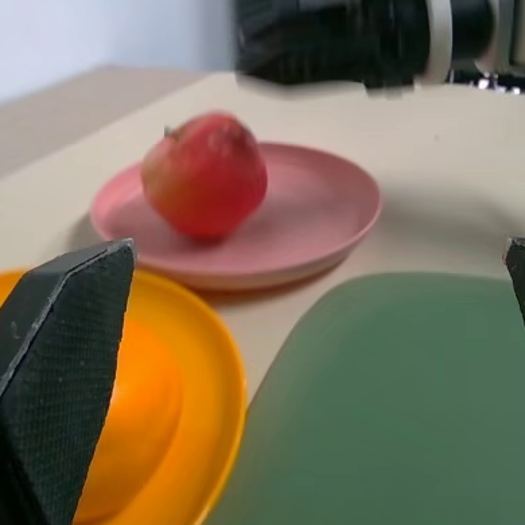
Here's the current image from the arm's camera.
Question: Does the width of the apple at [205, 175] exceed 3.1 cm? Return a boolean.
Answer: true

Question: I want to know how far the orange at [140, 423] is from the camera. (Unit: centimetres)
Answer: The orange at [140, 423] sits about 18 cm away.

